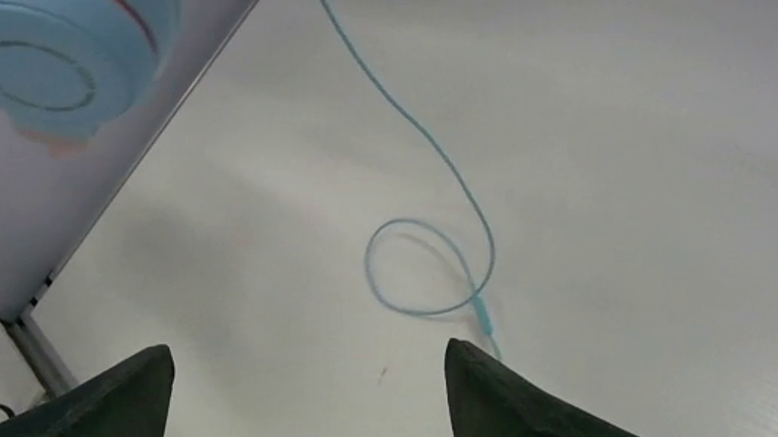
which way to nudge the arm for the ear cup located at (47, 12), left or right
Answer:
left
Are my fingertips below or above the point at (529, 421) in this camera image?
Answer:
above
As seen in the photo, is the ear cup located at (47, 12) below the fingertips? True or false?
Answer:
false
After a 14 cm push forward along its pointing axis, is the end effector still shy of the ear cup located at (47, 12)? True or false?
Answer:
false
